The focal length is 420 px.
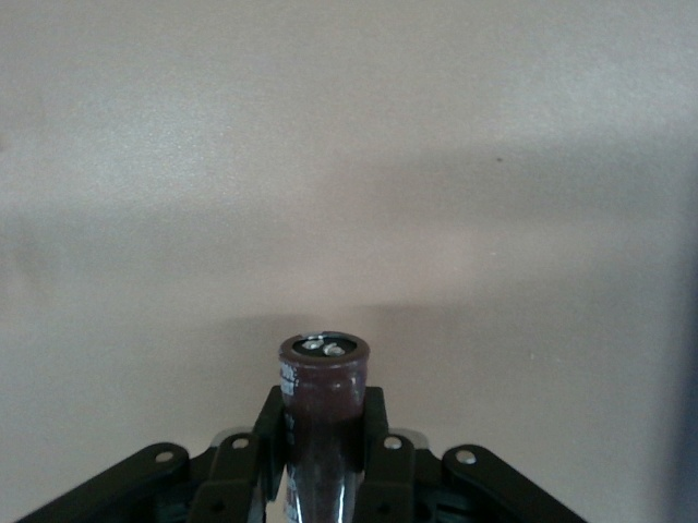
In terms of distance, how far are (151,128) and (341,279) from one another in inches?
4.13

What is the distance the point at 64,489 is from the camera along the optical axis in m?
0.225

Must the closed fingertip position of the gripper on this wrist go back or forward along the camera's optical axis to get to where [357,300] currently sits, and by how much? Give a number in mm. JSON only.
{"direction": "forward", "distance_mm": 28}

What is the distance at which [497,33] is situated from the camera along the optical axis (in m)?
0.165

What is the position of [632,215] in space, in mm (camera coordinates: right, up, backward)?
(119, 22, -178)

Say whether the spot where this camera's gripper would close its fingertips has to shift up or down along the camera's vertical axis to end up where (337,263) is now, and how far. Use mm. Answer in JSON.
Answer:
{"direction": "up", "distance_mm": 64}

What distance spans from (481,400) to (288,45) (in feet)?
0.588

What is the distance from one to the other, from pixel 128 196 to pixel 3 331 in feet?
0.318

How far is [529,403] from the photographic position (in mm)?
200

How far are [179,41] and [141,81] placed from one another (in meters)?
0.023

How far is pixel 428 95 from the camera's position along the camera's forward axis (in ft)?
0.562

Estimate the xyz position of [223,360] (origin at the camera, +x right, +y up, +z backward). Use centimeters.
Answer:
(-6.2, -4.5, -20.3)

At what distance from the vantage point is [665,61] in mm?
164

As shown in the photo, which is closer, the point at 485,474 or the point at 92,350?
the point at 485,474

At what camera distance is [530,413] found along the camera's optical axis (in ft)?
0.660

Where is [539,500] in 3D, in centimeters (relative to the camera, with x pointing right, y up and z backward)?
(4.2, -5.2, -9.3)

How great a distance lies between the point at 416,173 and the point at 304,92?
0.057 meters

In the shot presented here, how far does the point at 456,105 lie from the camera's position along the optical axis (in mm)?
172

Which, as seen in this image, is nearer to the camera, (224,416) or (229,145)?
(229,145)

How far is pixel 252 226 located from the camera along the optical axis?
187 mm

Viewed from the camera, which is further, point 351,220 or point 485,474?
point 351,220

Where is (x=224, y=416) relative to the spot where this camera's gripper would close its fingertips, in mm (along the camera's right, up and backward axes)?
(-54, -13, -46)

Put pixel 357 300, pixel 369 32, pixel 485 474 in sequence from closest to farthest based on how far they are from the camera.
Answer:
pixel 485 474, pixel 369 32, pixel 357 300

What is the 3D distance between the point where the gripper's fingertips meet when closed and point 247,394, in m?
0.059

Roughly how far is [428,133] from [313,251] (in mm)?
70

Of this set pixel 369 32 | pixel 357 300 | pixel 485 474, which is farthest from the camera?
pixel 357 300

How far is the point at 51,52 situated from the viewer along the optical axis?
0.574 feet
